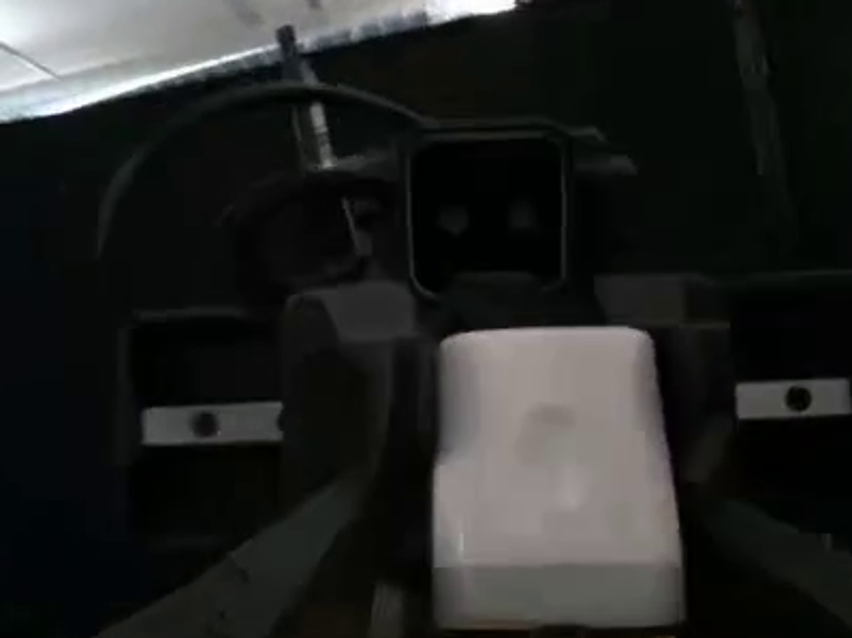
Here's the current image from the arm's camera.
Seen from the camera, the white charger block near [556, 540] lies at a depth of 90 millimeters.
